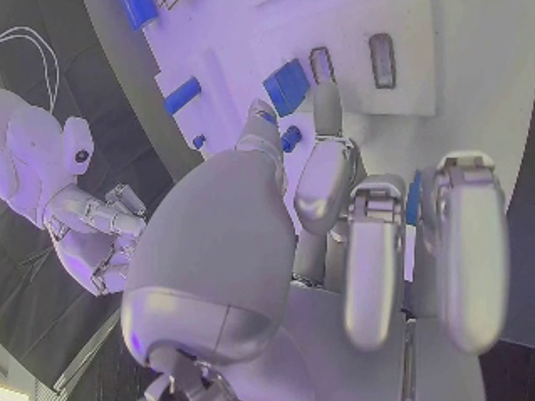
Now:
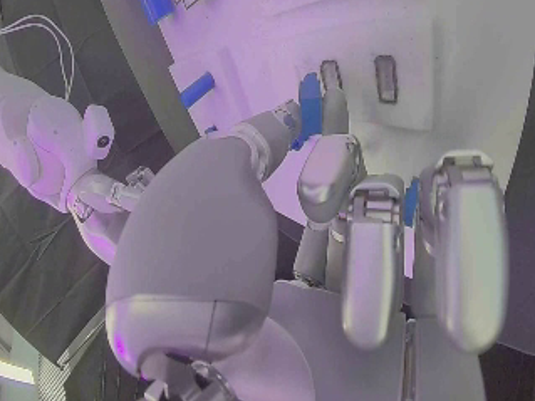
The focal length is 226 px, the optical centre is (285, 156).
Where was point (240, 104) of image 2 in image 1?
[227, 109]
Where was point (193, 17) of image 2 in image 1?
[177, 20]
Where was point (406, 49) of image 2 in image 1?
[403, 25]
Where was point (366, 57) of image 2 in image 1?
[359, 39]
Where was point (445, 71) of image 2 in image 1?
[446, 47]
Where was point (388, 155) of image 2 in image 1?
[387, 148]
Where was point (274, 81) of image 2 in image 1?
[261, 78]
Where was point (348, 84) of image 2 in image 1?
[340, 72]
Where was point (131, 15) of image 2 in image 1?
[117, 27]
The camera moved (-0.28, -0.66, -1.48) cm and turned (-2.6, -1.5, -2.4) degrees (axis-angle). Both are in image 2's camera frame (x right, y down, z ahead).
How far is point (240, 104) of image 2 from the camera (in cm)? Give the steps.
Same point in image 1: (227, 109)
Lens distortion: too large to triangulate
Depth ≈ 23.5 cm
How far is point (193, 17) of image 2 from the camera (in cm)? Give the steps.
Same point in image 1: (177, 20)
Lens distortion: too large to triangulate
Depth ≈ 21.7 cm
